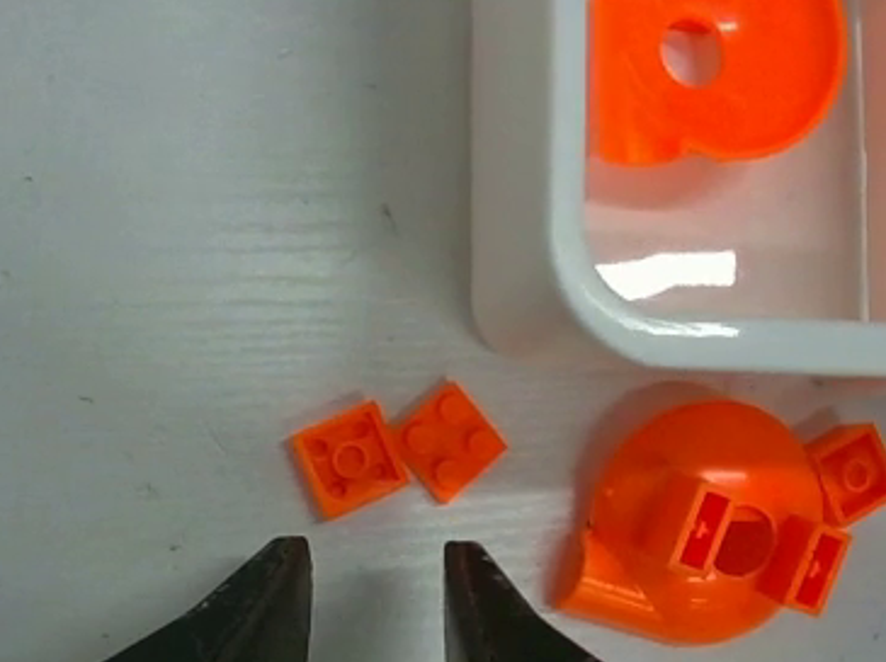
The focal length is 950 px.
Prompt: Is the lateral offset of the small orange brick at (348, 457) from the gripper's approach axis more than 2 centimetres?
a: No
b: Yes
Response: a

Prompt: Would a 0.94 centimetres forward shift leave the gripper's fingertips short of the small orange brick at (348, 457)?
a: Yes
b: No
Response: a

